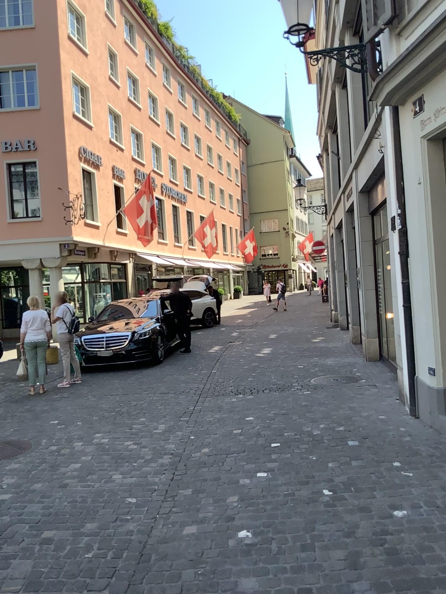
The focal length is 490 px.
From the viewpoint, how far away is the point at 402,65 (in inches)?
175

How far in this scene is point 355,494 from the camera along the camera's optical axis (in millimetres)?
3449

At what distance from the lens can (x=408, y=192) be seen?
16.0 ft

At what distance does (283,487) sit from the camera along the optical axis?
368 centimetres

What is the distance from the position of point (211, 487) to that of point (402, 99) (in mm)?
4001

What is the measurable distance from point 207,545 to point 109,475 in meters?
1.48

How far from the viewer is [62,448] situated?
16.2ft

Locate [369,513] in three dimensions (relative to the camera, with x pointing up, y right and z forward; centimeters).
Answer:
(-140, 93, 317)

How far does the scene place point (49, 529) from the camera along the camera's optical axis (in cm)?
330

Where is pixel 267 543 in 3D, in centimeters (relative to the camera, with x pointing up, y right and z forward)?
(-148, 26, 294)

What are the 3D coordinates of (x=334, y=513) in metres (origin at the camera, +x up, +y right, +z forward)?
(-1.42, 0.72, 3.21)

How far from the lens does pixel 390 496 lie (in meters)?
3.37

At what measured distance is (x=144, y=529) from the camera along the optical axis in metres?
3.24

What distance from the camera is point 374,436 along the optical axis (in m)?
4.63
